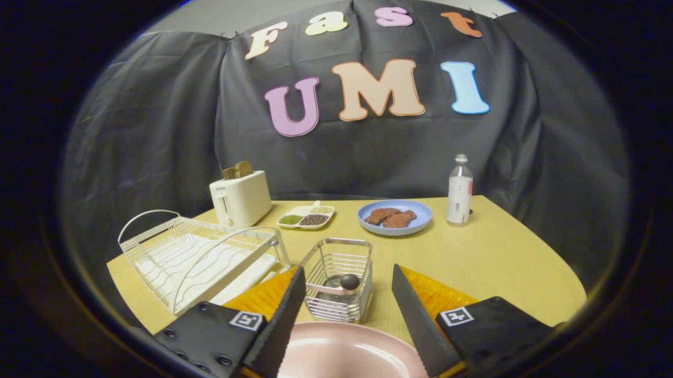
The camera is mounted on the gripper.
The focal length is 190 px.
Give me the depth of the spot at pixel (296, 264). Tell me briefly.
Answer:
Approximately 37.5cm.
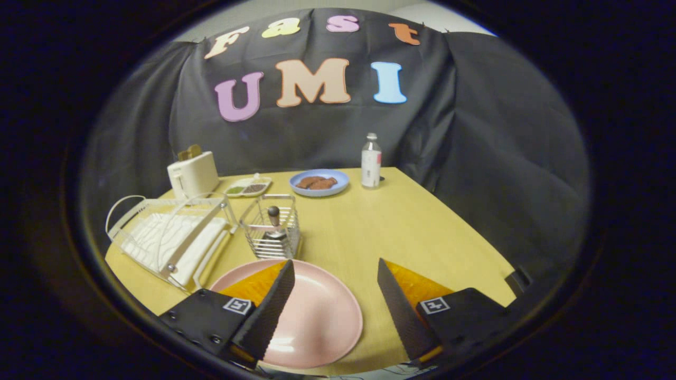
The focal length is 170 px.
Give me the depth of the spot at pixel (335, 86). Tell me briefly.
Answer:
Approximately 65.5cm.
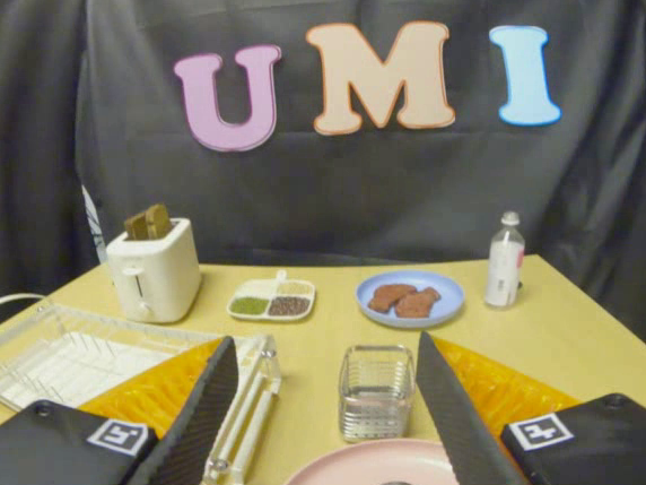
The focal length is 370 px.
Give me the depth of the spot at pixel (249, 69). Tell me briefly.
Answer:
Approximately 81.3cm.
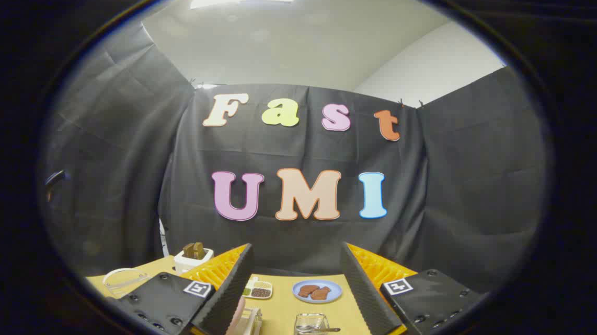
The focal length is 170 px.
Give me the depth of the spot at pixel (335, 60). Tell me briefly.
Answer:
Approximately 197.0cm.
